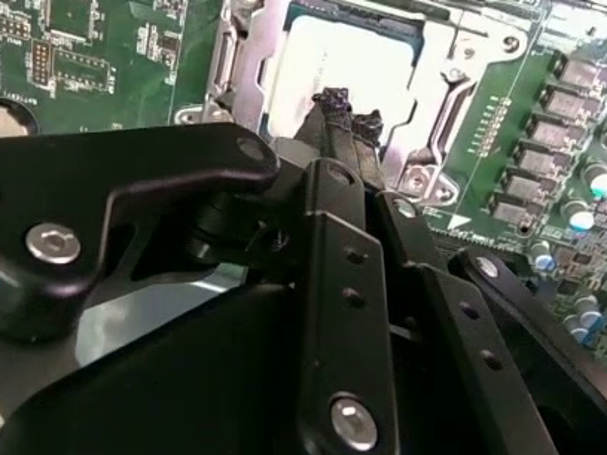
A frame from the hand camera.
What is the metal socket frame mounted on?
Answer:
A green circuit board
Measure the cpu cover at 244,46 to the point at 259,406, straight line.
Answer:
roughly 0.136 meters
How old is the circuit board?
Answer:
Can't tell from the photo
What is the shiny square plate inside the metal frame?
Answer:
It is a computer processor (CPU).
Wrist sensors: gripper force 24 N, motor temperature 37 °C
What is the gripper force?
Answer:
24 N
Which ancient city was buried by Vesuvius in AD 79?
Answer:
Pompeii was buried when Vesuvius erupted in AD 79.
